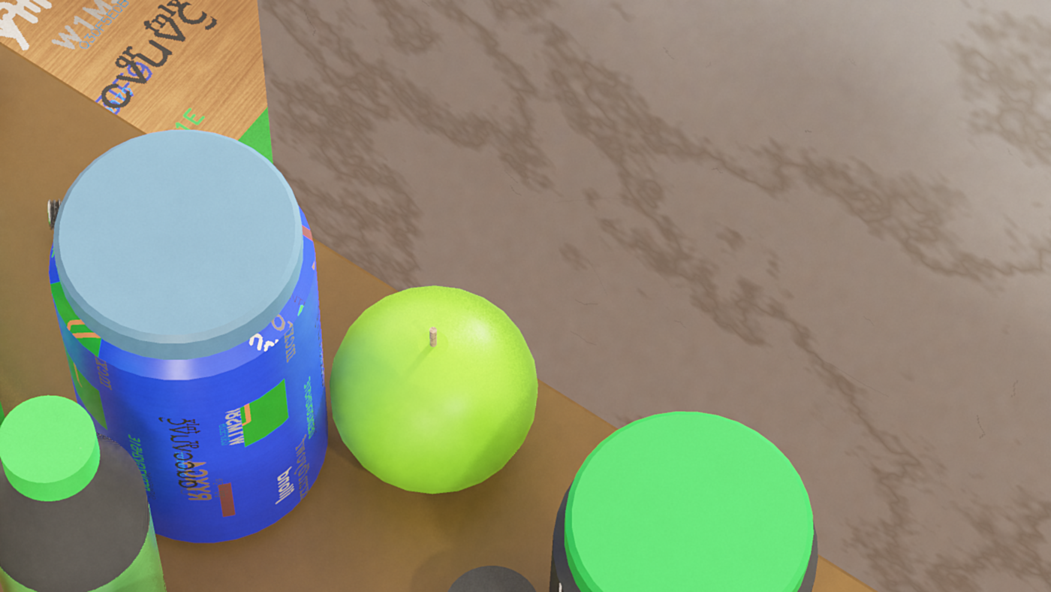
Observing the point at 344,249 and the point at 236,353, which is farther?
the point at 344,249

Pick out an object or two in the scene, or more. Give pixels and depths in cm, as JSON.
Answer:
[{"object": "jar", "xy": [195, 328], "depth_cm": 94.1}]

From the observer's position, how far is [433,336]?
102.7cm

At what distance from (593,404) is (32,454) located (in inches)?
30.71

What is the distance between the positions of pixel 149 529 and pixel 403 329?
0.120 meters

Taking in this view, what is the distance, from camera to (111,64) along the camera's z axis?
208.8 centimetres

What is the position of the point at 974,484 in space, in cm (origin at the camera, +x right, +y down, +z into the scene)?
(22.1, 9.3, 148.1)

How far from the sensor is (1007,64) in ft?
3.935

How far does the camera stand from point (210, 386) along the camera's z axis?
3.155ft

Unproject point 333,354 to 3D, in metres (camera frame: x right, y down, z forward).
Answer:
(-0.071, 0.021, 1.108)

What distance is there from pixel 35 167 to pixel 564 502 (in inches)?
11.00

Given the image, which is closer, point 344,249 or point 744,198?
point 744,198

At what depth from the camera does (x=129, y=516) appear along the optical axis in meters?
0.956

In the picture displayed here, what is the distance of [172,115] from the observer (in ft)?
6.786

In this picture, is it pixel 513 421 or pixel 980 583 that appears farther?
pixel 980 583

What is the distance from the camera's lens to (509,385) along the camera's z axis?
104.0cm

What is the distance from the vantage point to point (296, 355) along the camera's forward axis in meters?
0.986

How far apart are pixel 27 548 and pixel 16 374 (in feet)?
0.543
